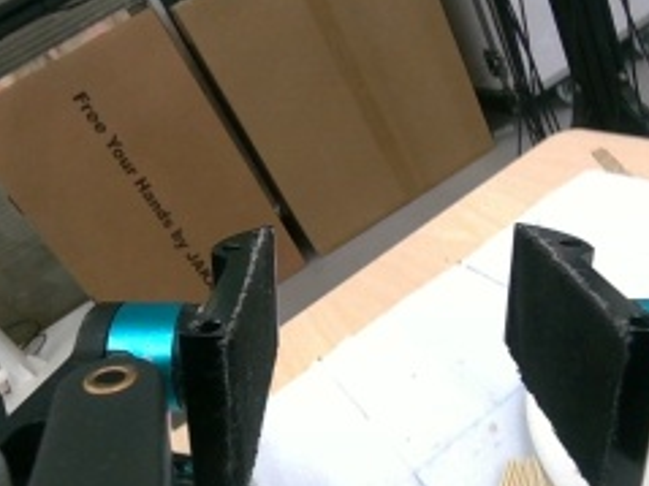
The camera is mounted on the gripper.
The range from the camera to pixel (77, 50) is 63.2 in.
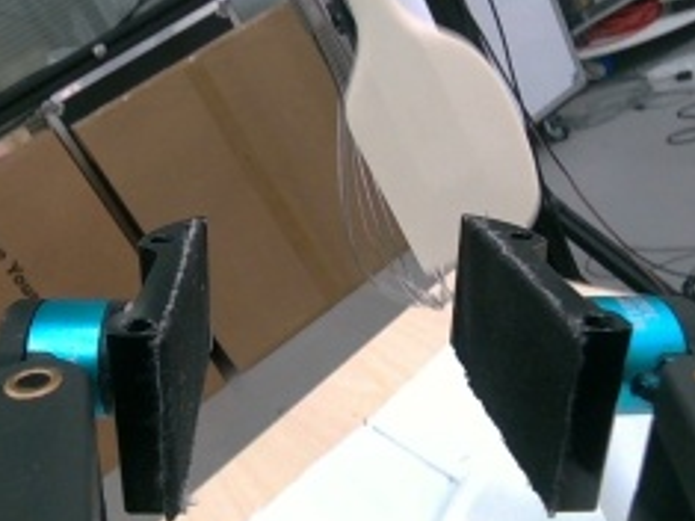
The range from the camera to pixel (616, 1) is 102.6 in.
